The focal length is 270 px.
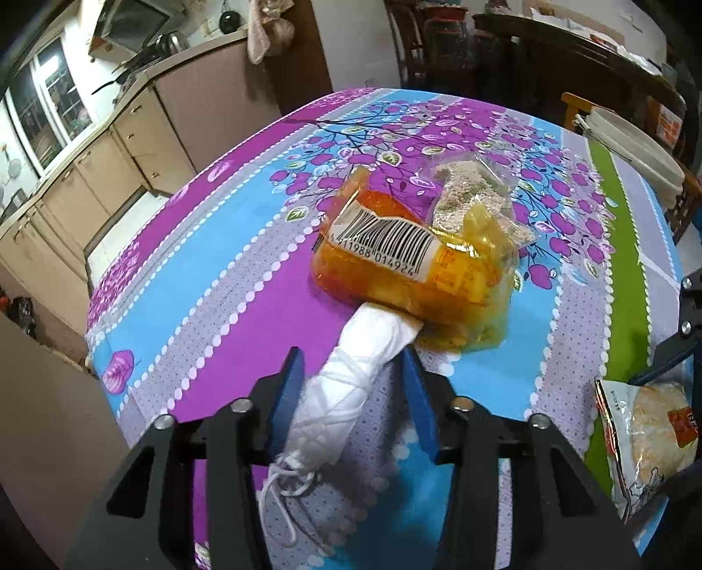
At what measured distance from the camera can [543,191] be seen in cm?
17.9

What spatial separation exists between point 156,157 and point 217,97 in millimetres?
524

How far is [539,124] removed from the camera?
0.864ft

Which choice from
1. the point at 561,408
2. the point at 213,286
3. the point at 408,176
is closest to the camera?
the point at 561,408

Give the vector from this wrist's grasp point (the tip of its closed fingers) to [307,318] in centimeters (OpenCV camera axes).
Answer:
(-2.5, -1.9, 1.5)

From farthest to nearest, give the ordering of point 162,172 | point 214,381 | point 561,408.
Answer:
point 162,172 → point 214,381 → point 561,408

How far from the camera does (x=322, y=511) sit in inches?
3.50

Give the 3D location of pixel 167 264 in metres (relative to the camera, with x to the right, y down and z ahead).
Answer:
(-0.166, -0.022, 0.197)

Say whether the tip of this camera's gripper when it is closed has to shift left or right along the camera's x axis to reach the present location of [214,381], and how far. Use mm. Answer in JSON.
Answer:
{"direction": "left", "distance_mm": 78}

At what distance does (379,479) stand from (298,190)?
21.6 centimetres

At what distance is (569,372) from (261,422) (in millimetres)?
145

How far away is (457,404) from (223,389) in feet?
0.390

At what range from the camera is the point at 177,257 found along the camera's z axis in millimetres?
200

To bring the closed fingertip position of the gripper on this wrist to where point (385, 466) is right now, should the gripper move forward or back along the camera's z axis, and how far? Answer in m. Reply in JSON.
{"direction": "back", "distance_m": 0.032}

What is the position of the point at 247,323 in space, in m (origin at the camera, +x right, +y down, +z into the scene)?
(-0.063, 0.020, 0.150)

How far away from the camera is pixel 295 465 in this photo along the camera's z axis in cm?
8.7

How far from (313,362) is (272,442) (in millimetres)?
67

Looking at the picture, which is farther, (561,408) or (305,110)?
(305,110)

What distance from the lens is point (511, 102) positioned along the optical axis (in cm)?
112.9

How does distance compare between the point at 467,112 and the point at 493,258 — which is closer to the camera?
the point at 493,258

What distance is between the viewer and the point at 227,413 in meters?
0.069

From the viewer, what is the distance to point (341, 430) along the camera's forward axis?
0.095 m

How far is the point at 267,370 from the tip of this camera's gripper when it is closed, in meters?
0.046

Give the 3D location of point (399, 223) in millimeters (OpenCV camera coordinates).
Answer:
(19, -27, 108)

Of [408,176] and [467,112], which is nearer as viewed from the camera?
[408,176]

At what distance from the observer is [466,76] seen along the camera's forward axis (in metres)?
1.008

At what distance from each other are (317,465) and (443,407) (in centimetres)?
5.8
